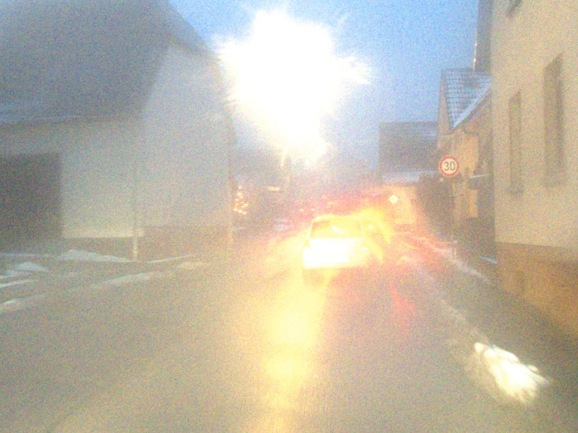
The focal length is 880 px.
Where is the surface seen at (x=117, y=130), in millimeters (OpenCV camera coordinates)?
(-5472, -2614, 27862)

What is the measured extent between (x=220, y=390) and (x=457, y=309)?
5.81 metres

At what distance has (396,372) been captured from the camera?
8.41 metres

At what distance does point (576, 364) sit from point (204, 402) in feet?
11.6

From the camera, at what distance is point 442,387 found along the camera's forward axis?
7.73 metres

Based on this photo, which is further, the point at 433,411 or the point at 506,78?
the point at 506,78

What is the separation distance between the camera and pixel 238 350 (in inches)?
383

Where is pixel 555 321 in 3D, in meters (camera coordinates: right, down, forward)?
(3.28, 1.23, 10.96)

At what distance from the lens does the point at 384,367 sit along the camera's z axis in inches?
346

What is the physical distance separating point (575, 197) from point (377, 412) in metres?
4.56

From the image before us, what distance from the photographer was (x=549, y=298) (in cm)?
1191

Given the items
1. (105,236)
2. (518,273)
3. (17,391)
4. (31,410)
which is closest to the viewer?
(31,410)

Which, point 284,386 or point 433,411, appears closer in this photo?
point 433,411

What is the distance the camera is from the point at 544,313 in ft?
38.1

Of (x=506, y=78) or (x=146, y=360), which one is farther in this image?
(x=506, y=78)

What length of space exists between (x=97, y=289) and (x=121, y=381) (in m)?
10.6

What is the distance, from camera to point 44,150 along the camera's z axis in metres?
28.7

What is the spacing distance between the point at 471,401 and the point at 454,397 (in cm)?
24

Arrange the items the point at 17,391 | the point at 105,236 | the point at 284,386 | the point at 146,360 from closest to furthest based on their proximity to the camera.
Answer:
the point at 17,391, the point at 284,386, the point at 146,360, the point at 105,236

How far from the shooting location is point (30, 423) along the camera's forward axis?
6450 millimetres

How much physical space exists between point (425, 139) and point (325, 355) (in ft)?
55.4

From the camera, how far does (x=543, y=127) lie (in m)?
11.9

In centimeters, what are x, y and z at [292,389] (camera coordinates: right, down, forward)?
(3, 142, 761)
